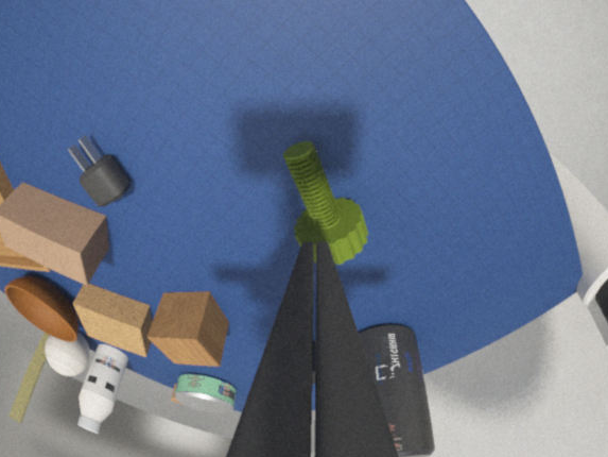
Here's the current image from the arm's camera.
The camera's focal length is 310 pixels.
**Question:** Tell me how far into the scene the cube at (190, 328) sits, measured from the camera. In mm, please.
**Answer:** 214 millimeters.

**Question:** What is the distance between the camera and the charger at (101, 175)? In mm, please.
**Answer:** 149 millimeters.

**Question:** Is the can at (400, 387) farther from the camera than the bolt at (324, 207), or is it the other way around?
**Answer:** The can.

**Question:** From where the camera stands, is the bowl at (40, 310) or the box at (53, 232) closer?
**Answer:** The box.

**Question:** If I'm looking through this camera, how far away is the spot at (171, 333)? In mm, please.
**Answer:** 213 millimeters.

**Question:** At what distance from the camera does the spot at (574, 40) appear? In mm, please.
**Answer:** 592 millimeters.

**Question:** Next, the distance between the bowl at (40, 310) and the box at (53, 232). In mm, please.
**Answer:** 223 millimeters.

